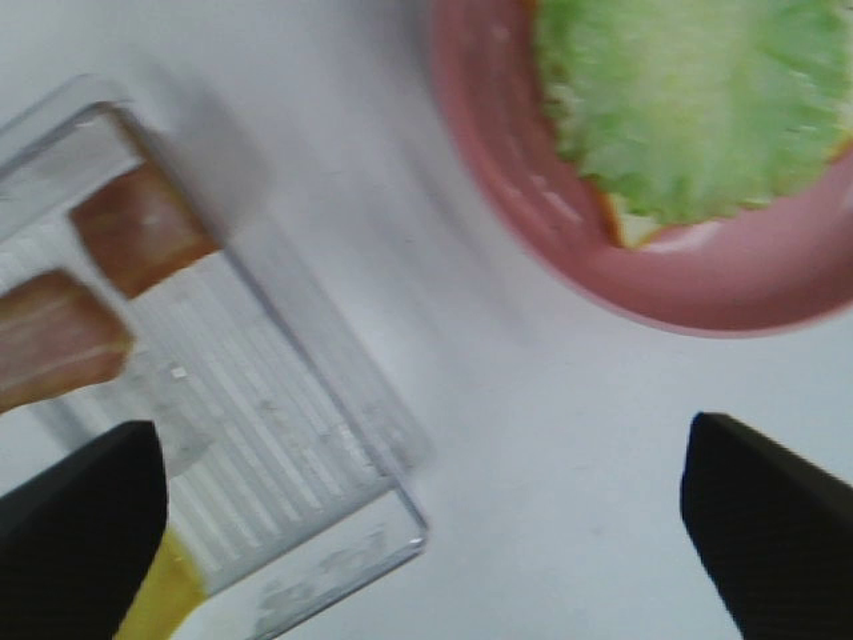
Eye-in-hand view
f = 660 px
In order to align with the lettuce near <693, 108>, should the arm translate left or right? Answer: right
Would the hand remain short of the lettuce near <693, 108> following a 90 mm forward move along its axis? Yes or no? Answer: yes
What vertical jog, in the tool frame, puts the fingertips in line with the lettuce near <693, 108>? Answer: up: 49 mm
